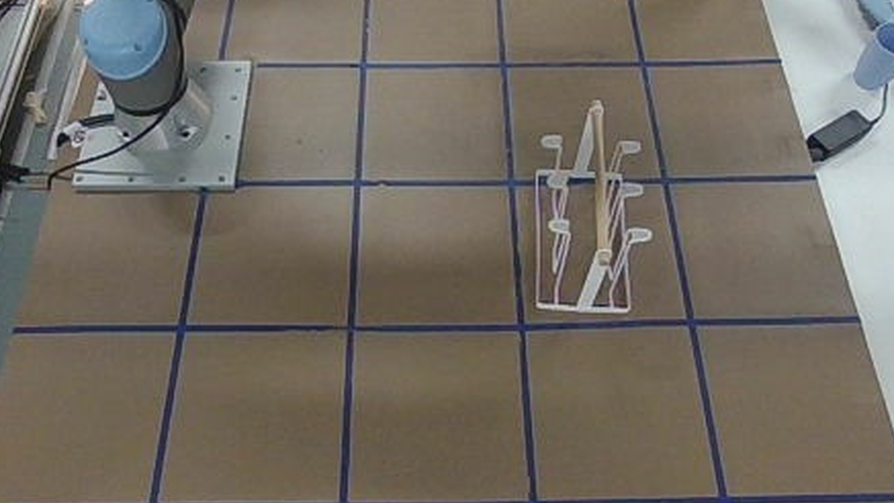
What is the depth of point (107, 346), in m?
1.052
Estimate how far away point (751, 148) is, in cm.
120.3
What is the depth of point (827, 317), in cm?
106.2
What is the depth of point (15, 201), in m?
2.112
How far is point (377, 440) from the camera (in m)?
0.986
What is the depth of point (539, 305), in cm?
107.7
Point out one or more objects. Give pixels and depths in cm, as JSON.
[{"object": "black power adapter", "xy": [821, 144], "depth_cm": 127.4}, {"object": "white wire cup rack", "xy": [582, 209], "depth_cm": 114.3}, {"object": "blue cup on desk", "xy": [892, 43], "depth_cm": 131.5}]
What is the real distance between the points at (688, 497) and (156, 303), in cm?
76.4
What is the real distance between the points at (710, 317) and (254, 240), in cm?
67.2
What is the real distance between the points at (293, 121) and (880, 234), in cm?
97.0
